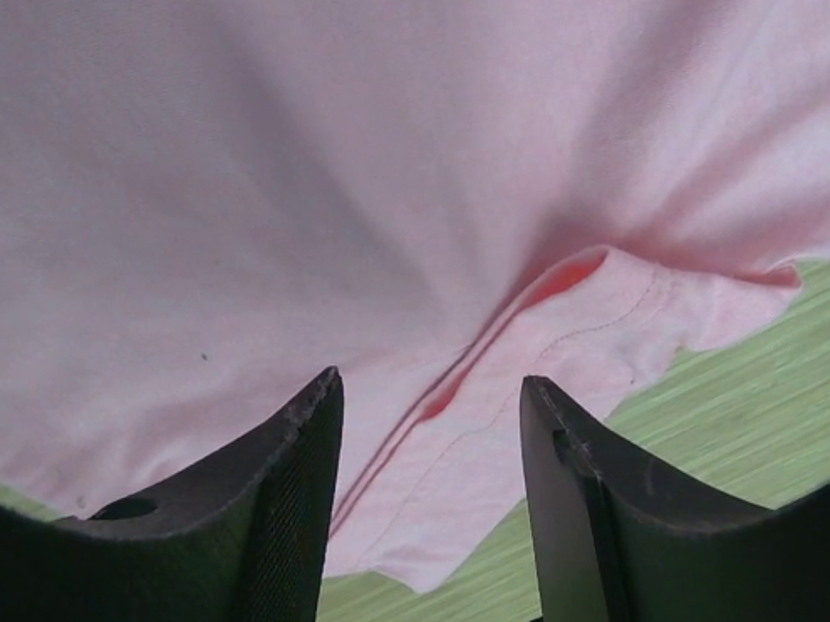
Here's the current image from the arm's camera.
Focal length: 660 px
Operator: What's the approach-axis offset to the cloth seen at [440, 146] from the fingertips? Use cm.
Robot: 4.4cm.
Operator: Sighting down the gripper, is the cloth seen at [440, 146] within 1cm of that line? Yes or no?
Robot: No.
